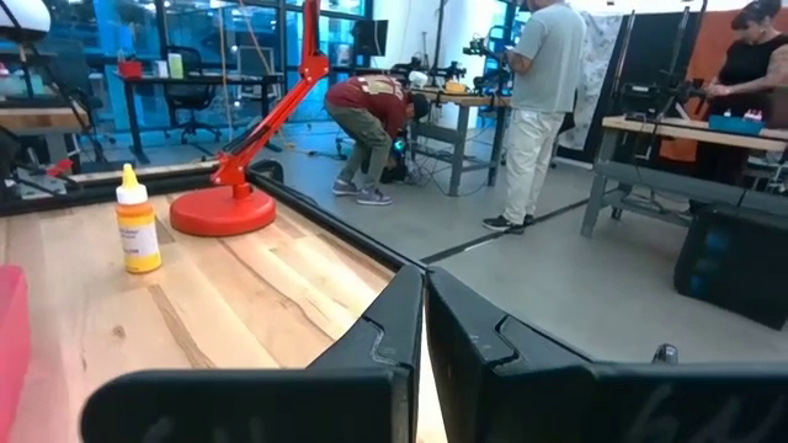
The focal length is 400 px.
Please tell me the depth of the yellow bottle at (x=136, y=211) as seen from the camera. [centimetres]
42 cm.

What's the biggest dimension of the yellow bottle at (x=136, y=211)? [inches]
5 in.

